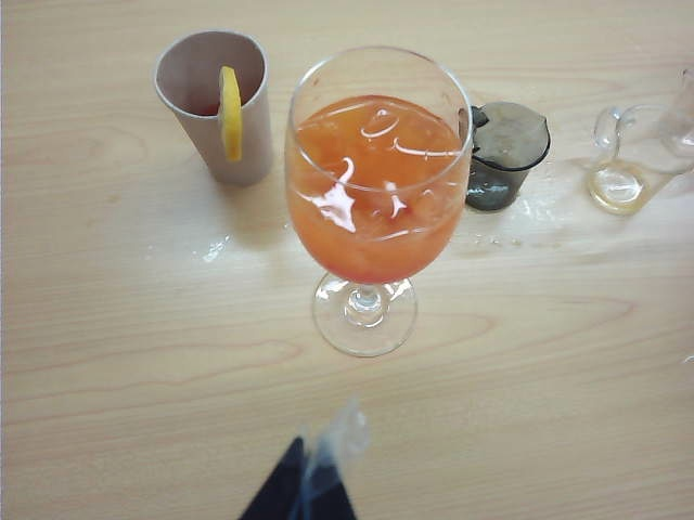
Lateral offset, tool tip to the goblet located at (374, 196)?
0.6 inches right
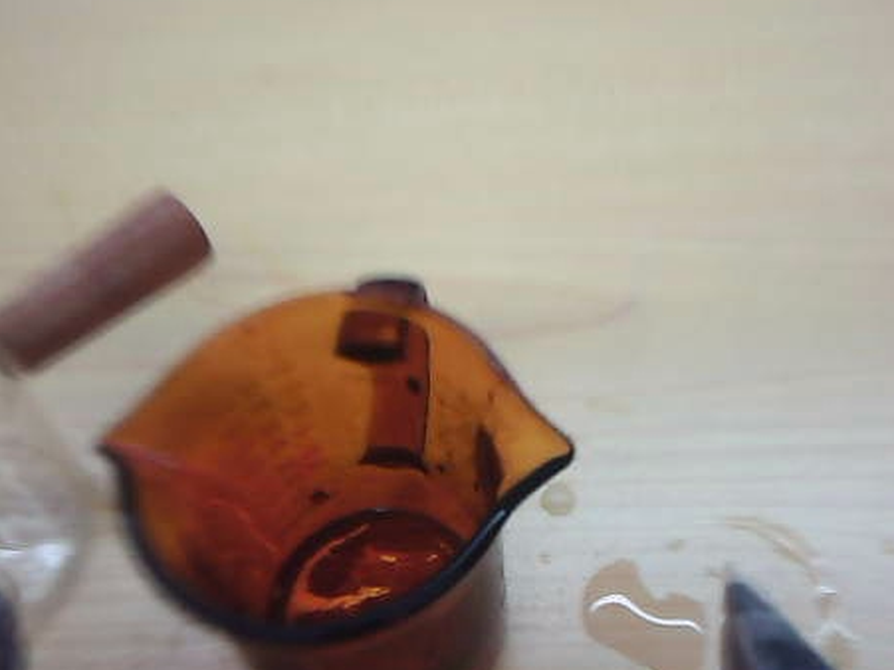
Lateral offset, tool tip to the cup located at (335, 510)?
0.6 inches left
